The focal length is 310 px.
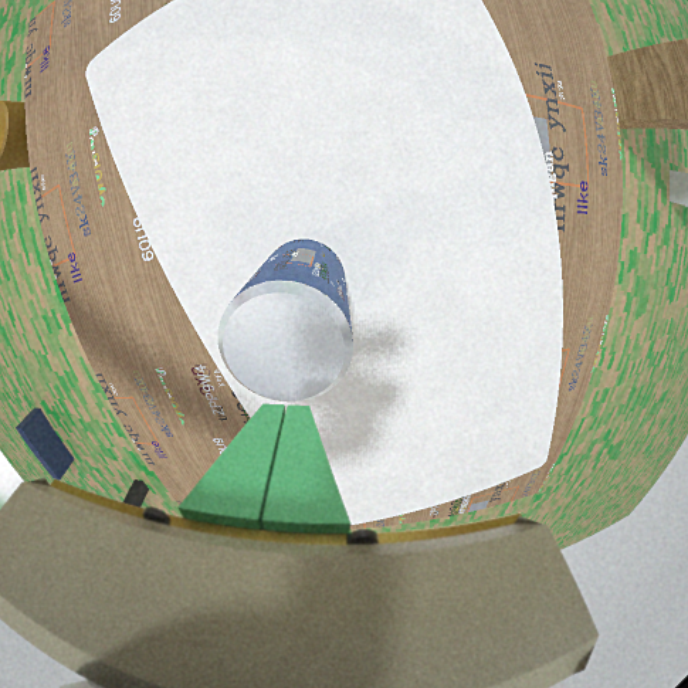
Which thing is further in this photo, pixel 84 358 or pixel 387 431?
pixel 84 358

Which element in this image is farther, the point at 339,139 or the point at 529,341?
the point at 529,341

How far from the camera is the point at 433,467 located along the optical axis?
1.214ft

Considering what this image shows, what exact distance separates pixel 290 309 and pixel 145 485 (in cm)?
256.6

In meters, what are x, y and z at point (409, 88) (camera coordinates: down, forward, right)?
(-0.193, 0.176, 0.054)

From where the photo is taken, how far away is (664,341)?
1418 millimetres

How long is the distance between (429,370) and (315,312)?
19.4cm

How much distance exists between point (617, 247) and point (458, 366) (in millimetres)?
235

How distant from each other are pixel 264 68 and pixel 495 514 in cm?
296.6

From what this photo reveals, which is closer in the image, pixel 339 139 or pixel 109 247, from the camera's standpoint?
pixel 339 139

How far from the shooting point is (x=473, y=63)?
0.16 m

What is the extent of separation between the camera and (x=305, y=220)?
22.6 cm

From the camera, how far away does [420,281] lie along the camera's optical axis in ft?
0.83

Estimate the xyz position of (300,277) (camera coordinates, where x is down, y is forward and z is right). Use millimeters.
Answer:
(-30, 137, -20)

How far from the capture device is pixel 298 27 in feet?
0.48

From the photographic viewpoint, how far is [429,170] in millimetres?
209

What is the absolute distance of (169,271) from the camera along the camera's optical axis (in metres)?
0.24
